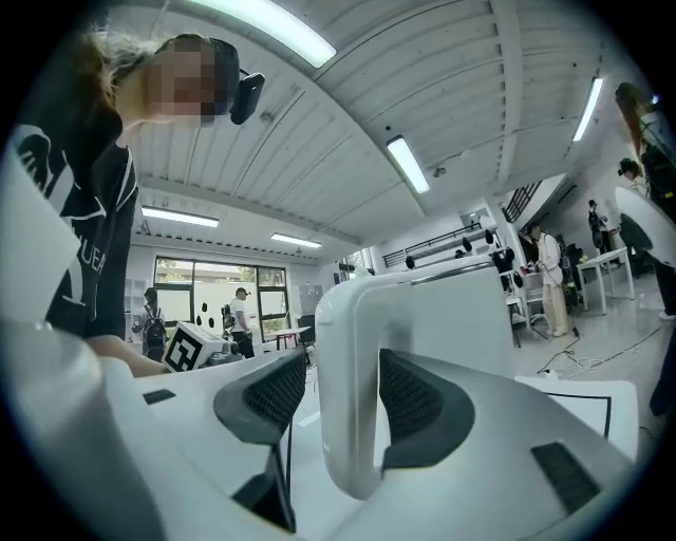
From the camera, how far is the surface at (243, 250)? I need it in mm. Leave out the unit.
3858

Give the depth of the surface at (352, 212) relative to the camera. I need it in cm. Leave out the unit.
319

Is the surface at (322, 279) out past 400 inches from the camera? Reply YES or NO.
NO.

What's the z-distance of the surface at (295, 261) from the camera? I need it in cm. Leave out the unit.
493

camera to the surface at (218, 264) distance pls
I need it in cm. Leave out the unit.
357

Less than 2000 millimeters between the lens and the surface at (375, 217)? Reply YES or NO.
NO.

